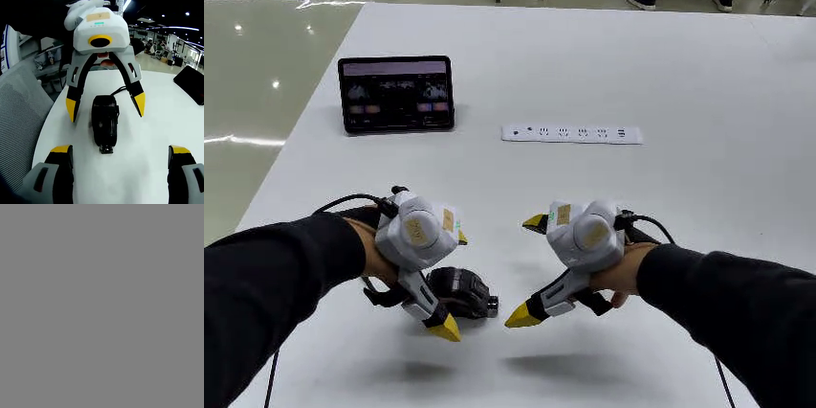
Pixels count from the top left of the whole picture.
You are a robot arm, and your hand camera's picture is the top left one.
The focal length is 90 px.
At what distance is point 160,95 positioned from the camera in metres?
0.28

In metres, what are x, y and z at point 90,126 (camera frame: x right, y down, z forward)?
(-0.030, 0.060, 0.216)

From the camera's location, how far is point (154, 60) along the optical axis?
3.52 meters

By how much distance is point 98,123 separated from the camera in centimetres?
14.2

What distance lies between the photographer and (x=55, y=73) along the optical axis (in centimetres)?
132.2

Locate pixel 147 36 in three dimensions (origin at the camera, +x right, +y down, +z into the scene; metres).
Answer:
(2.585, -4.118, 3.960)

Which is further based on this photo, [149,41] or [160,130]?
[149,41]

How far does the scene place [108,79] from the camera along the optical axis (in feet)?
1.31

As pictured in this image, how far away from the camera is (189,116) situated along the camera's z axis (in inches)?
7.49

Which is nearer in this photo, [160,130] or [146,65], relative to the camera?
[160,130]

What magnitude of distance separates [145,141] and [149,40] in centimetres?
612.5

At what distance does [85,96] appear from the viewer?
31.5 centimetres

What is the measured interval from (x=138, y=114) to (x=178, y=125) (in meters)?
0.13

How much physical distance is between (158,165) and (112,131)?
4.74 inches

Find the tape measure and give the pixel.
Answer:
(105, 123)

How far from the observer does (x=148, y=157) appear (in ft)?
0.46

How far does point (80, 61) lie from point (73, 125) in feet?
0.52
